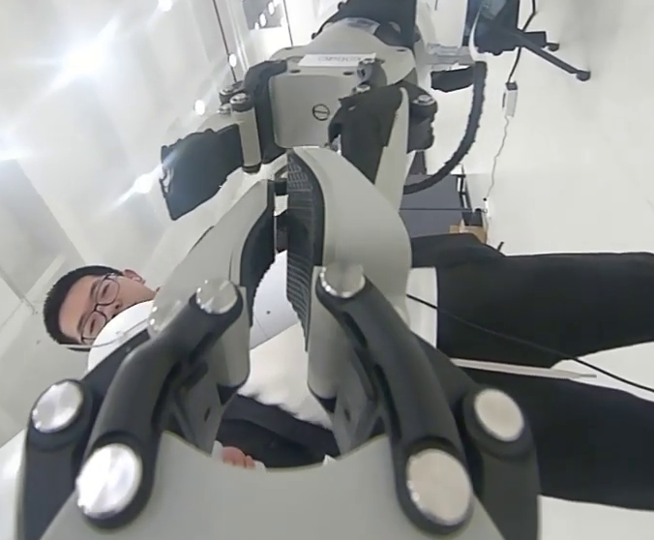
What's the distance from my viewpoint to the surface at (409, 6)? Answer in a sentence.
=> I'd say 0.7 feet.
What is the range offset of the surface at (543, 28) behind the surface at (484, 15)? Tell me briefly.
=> Just about 1.7 feet.
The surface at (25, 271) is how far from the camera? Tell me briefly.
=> Somewhere near 10.3 feet.
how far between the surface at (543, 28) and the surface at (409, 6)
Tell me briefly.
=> Around 9.6 feet.
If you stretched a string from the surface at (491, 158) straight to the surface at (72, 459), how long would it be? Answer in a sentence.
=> It comes to 13.3 feet.
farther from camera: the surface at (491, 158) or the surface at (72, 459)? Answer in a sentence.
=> The surface at (491, 158) lies farther out.
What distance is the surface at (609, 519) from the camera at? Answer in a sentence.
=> That's 6.3 feet.
